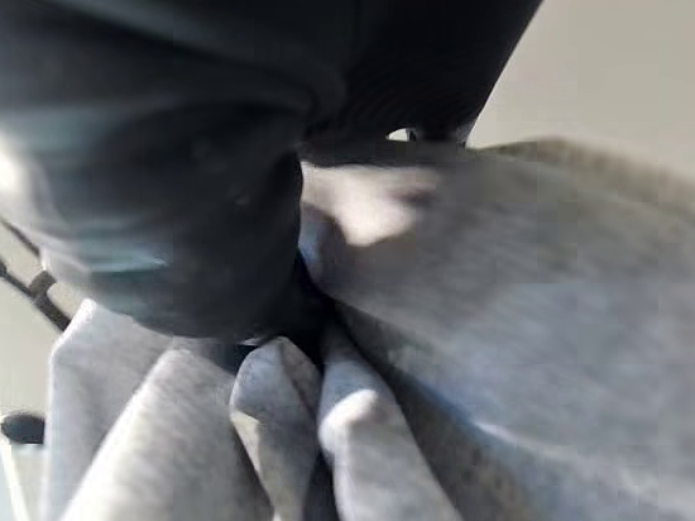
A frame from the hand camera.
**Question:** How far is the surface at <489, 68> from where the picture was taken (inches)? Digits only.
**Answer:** 3.3

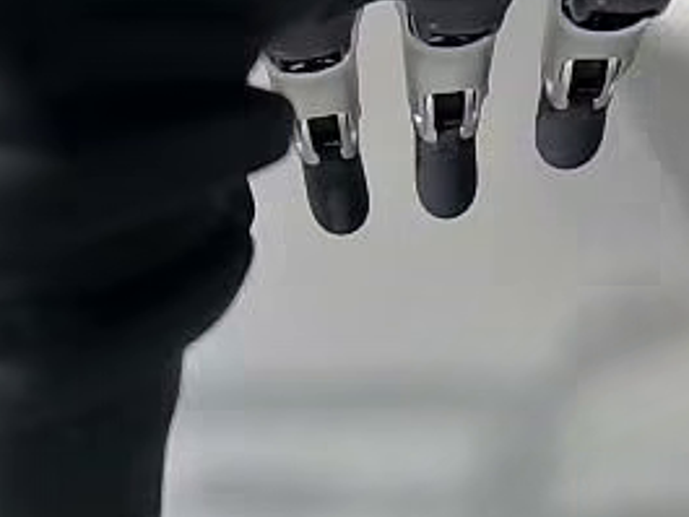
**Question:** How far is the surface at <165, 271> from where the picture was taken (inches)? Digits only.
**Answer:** 2.5

